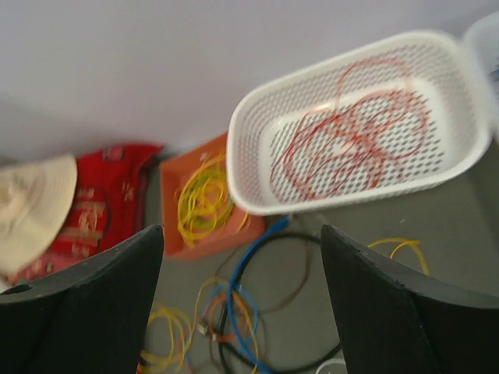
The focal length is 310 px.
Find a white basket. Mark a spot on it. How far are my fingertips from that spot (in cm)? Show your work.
Where the fingertips would meet: pixel (241, 231), depth ≈ 14.9 cm
White basket: pixel (267, 116), depth ≈ 58.2 cm
Forward = object depth − fingertip depth = 58.2 − 14.9 = 43.3 cm
Right of the fingertips ≈ 3.9 cm
Down from the fingertips ≈ -15.9 cm
Total distance = √(forward² + right² + down²) = √(43.3² + 3.9² + (-15.9)²) = 46.3 cm
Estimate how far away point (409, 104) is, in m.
0.483
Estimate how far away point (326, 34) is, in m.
0.460
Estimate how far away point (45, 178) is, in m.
0.593
